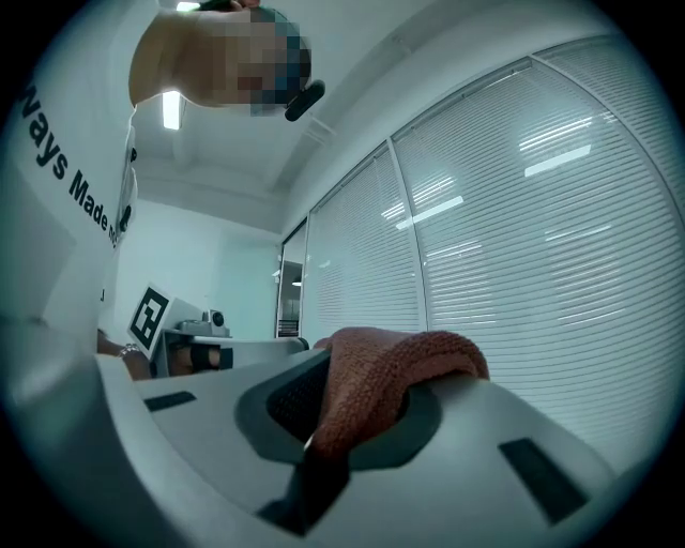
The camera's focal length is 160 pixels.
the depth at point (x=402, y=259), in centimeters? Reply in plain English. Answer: Looking through the camera, point (x=402, y=259) is about 71.9 centimeters away.
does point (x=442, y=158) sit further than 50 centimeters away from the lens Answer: yes
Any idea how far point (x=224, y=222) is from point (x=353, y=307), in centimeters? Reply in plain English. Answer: The distance separating point (x=224, y=222) and point (x=353, y=307) is roughly 212.8 centimeters.
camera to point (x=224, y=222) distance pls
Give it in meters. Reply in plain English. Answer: Measured from the camera, point (x=224, y=222) is 1.866 meters away.
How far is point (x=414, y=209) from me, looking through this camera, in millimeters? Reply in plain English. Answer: Point (x=414, y=209) is at a depth of 698 millimeters.
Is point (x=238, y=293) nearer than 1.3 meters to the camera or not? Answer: no
